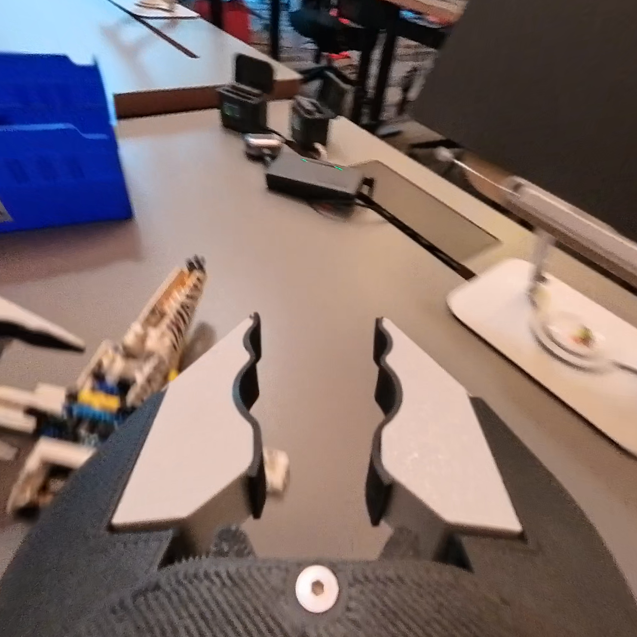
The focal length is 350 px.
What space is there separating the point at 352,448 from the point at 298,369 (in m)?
0.08

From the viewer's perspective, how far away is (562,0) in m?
0.26

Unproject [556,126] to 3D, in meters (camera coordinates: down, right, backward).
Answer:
(-0.134, 0.171, -0.263)

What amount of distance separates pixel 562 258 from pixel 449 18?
1575 mm

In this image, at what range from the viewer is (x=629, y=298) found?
432 millimetres

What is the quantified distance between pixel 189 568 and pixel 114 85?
76.9 centimetres

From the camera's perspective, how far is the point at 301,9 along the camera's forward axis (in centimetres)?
275.7

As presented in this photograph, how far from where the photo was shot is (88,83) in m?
0.48

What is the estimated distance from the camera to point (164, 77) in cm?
67.3

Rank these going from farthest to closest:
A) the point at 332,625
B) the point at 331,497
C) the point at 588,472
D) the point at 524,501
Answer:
the point at 588,472 > the point at 331,497 > the point at 524,501 > the point at 332,625

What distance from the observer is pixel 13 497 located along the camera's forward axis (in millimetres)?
183

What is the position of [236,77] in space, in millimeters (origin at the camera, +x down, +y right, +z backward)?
(-392, -136, -617)

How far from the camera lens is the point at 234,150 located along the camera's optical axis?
22.64 inches

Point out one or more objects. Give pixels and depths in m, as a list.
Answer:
- blue bin (9,138): 0.319 m

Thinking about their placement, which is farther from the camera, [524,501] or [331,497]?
[331,497]

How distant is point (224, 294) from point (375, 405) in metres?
0.19

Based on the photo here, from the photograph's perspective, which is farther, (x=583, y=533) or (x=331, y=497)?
(x=331, y=497)

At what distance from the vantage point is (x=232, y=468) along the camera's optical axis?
0.07 m
